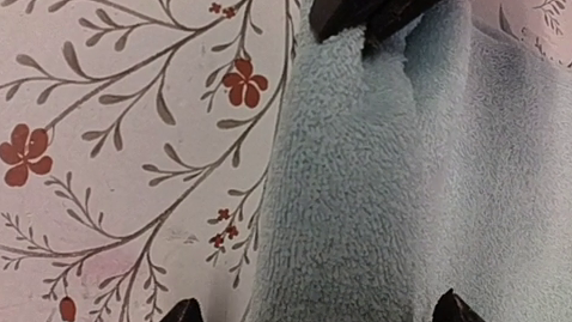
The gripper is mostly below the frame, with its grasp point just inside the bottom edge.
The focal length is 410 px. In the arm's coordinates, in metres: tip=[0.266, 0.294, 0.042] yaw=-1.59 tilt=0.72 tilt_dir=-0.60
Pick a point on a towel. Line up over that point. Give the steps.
Towel: pixel (482, 223)
Spot straight below the gripper: (318, 318)
Gap right in the image ~ 0.089 m
Gap up in the image ~ 0.013 m
Image right, in the arm's axes = (cos(yaw), sin(yaw)) = (cos(-1.59), sin(-1.59)) = (-0.019, -1.000)
Image up, in the arm's axes = (-sin(yaw), cos(yaw)) = (1.000, -0.019)
Move = gap right * image right + gap up * image up = 0.089 * (-0.019, -1.000) + 0.013 * (1.000, -0.019) = (0.011, -0.089) m
Goal = tip + move = (0.266, 0.294) + (0.011, -0.089) = (0.277, 0.205) m
Distance to move = sqrt(0.011**2 + (-0.089)**2) = 0.090 m
Lined up to begin with (within 0.02 m)? 0.090 >= 0.02, so no
